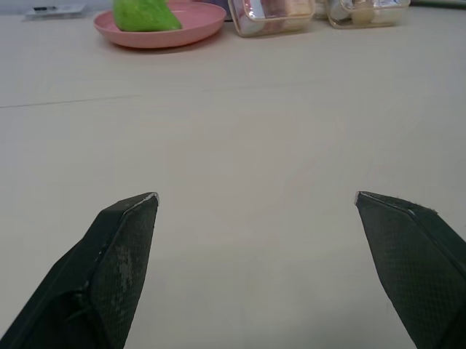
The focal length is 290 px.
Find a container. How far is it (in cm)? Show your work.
Location: (256, 17)
Edge pixels: (233, 18), (311, 18)
Apparent span = 311 - 233 = 78 px
Physical span ~ 12.0 cm
Depth = focal length * physical span / apparent span = 290 * 12.0 / 78 = 44.6 cm
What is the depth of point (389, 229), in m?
0.080
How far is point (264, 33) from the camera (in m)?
0.434
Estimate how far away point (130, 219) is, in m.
0.074
